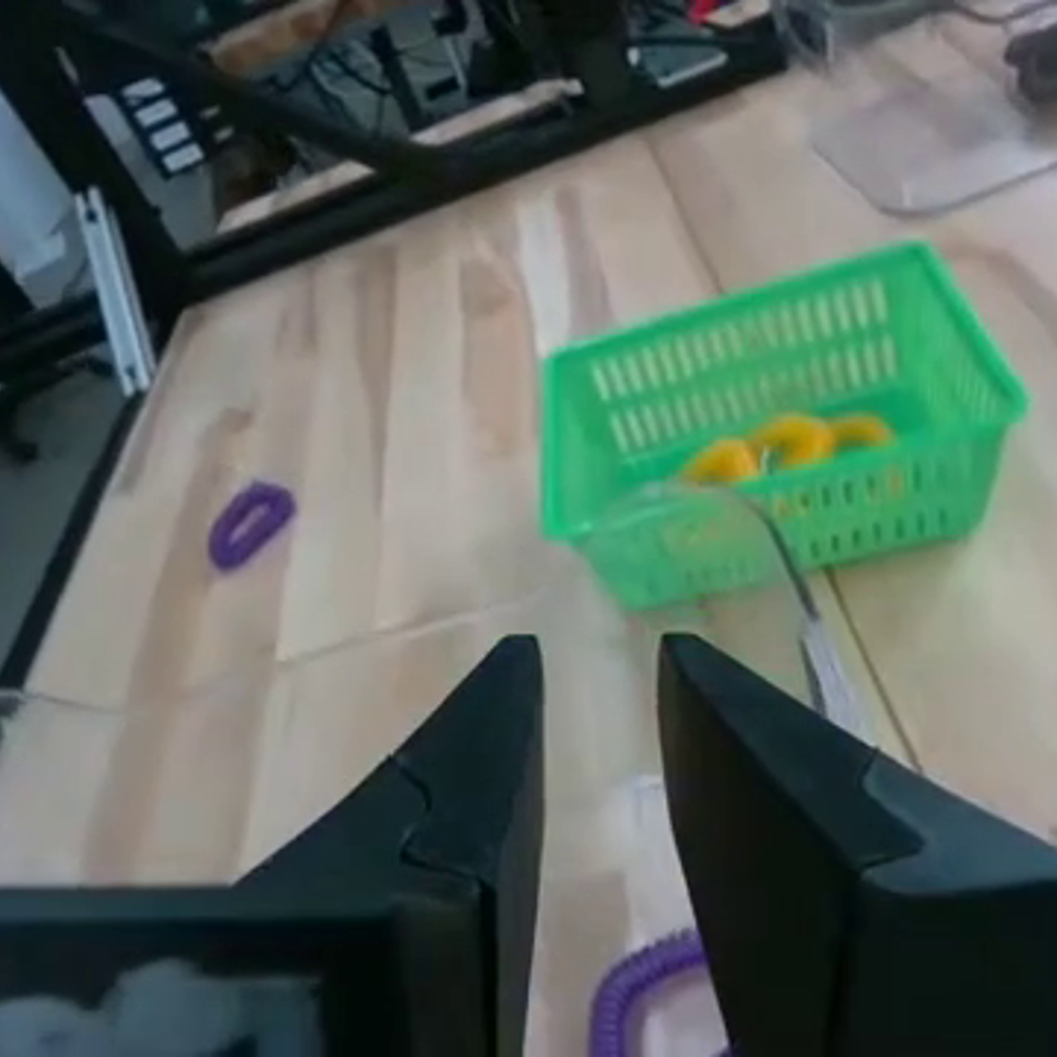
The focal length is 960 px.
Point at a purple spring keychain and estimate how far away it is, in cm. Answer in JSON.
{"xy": [259, 509], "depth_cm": 49.0}
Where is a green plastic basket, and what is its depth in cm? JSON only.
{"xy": [855, 339], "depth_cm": 37.7}
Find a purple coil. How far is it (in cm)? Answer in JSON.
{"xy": [670, 955], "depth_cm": 25.6}
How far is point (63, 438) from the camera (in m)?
2.85
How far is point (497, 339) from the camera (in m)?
0.53
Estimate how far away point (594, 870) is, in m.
0.28
